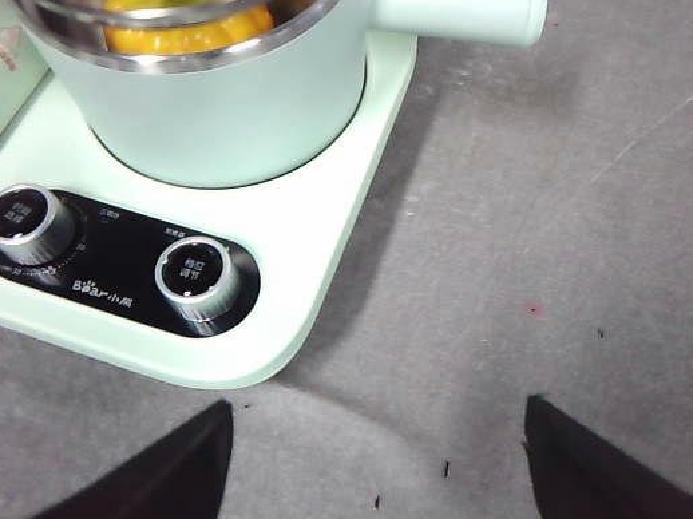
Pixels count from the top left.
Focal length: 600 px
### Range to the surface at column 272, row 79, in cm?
25.1 centimetres.

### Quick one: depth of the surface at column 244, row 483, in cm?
29.5 centimetres.

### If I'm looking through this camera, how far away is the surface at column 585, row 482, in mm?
89 millimetres.

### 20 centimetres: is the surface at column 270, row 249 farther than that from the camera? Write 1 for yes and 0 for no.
1

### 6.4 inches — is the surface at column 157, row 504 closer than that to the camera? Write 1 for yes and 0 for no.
1

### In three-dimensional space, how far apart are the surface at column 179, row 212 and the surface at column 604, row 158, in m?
0.255 metres.

